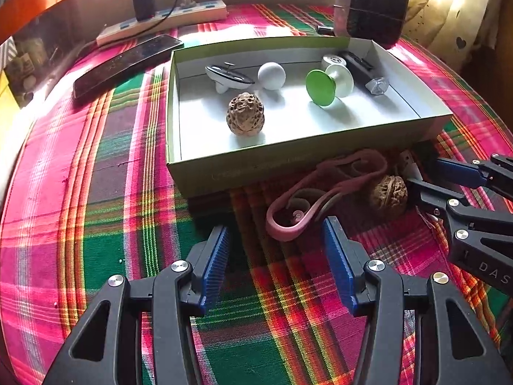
[request] If I poke the phone on its left side, will it slide toward the centre of the photo?
A: yes
B: no
[reply] A
[request] To hold on to the phone with a single half-width crop, which side should I cut away, left or right?
A: left
B: right
[reply] B
